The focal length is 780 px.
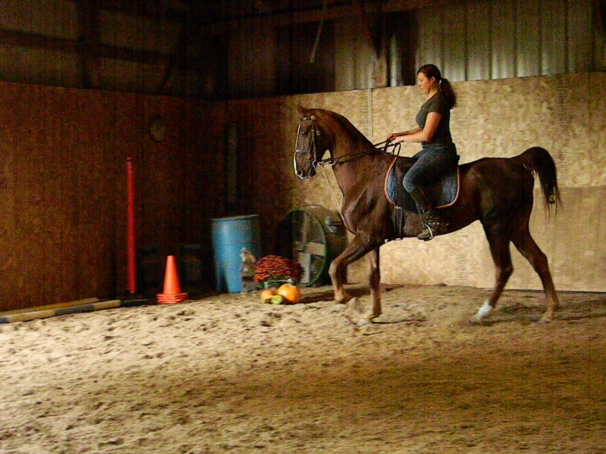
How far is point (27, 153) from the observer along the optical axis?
28.1 ft

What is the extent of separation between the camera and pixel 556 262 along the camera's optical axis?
8883mm

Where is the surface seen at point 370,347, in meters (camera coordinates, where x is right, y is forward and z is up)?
(0.54, 6.19, -0.96)

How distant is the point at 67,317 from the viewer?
804 centimetres

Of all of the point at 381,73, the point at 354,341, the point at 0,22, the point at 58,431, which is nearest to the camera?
the point at 58,431

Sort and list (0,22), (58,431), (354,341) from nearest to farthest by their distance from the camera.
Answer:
(58,431)
(354,341)
(0,22)

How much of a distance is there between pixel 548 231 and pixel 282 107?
4.03m

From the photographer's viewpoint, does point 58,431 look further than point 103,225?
No

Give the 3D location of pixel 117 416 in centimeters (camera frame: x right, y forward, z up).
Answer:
(-105, 439, -107)

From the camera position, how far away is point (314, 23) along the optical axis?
11.2 metres

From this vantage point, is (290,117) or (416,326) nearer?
(416,326)

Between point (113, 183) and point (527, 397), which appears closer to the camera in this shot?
point (527, 397)

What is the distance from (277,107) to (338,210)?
1825 mm

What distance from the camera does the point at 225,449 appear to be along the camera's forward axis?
378 centimetres

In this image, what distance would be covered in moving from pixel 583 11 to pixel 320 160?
14.0 ft

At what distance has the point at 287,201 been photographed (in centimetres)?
1084

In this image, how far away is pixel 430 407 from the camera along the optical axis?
441 centimetres

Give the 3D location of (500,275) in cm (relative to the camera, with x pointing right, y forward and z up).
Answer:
(180, 711, -44)

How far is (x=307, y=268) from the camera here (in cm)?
1005

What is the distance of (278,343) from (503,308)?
2.61m

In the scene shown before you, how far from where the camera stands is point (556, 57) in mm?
9547

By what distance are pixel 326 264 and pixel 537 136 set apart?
2.97 metres

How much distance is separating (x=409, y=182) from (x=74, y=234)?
428cm
